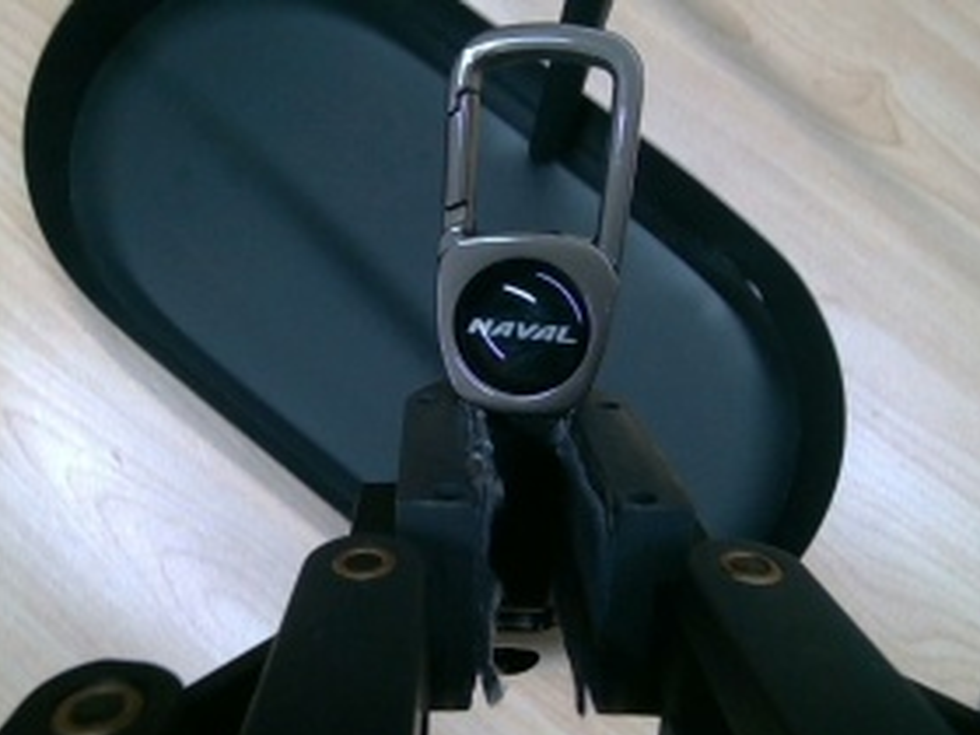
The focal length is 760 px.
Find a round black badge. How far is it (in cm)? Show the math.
Location: (519, 323)
Edge pixels: (453, 327), (586, 327)
Size in the image = 586 − 453 = 133 px
True size ≈ 1.4 cm
Distance = focal length × true size ÷ size in the image = 760 × 1.4 ÷ 133 = 8.0 cm
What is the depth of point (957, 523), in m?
0.269
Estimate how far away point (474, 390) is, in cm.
8.3
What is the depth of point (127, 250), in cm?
27.1
